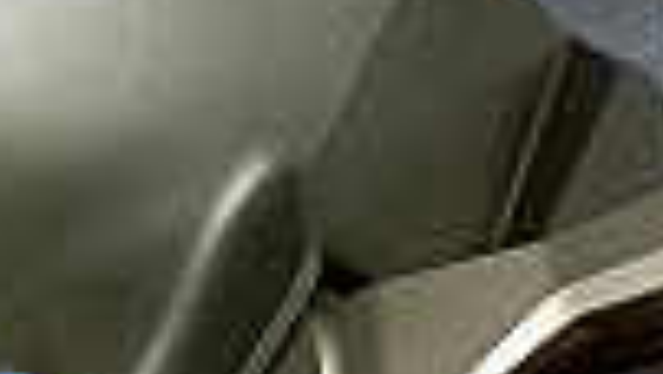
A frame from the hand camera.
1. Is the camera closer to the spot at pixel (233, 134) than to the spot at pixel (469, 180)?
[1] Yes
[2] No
[1] Yes
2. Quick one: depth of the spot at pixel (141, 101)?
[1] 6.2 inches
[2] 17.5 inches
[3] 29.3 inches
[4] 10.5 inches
[4] 10.5 inches
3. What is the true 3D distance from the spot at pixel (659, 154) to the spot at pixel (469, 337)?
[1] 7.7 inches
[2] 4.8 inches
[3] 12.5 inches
[3] 12.5 inches
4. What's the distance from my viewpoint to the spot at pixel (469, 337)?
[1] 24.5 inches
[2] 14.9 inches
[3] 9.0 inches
[3] 9.0 inches
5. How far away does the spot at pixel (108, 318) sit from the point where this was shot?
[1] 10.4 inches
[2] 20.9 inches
[1] 10.4 inches
